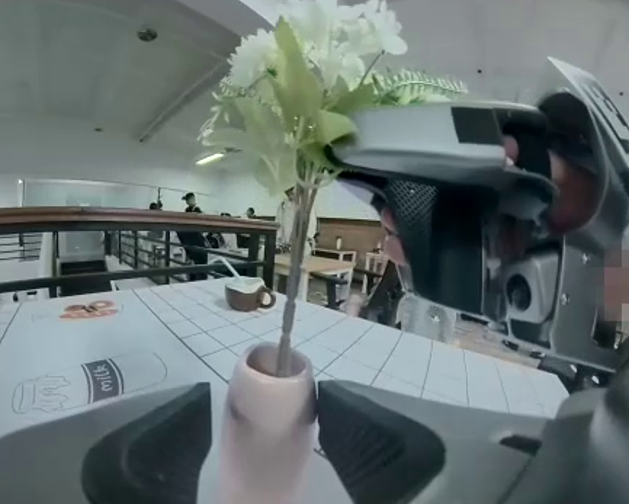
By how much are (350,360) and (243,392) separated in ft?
0.94

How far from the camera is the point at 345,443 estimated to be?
6.6 cm

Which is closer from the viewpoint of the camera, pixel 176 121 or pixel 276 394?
pixel 276 394

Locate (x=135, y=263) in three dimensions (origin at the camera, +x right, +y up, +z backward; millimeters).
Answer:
(-2683, -111, -2637)

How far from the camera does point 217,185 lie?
4.83 meters

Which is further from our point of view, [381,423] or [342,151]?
[342,151]

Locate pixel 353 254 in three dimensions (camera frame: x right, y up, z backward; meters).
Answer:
(0.776, -0.052, -4.407)

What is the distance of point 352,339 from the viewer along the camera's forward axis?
0.41m

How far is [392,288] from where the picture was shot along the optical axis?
4.195ft

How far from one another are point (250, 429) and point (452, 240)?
13.6 cm

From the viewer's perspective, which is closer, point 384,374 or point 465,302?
point 465,302

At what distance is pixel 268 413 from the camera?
7.9cm

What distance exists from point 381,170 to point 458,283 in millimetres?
74

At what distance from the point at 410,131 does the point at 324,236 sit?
461.5 centimetres

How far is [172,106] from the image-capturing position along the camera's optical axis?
3.02m

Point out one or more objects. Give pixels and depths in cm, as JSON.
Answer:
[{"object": "pink vase", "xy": [268, 437], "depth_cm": 7.7}]

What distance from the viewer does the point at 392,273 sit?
1.24 meters

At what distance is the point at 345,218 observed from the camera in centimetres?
455.0
